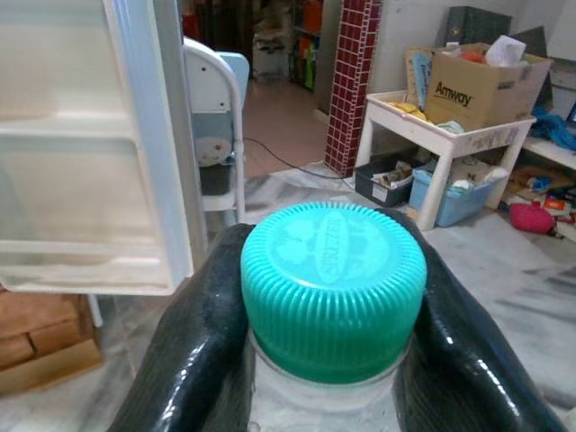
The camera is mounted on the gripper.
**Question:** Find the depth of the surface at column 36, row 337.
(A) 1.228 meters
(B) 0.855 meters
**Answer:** (B)

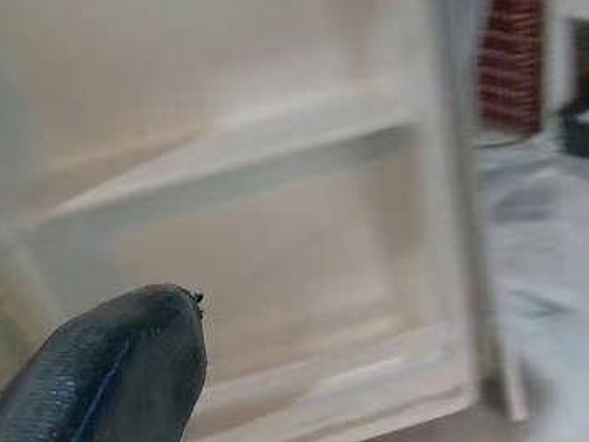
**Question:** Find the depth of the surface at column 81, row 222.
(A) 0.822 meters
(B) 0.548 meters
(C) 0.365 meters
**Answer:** (B)

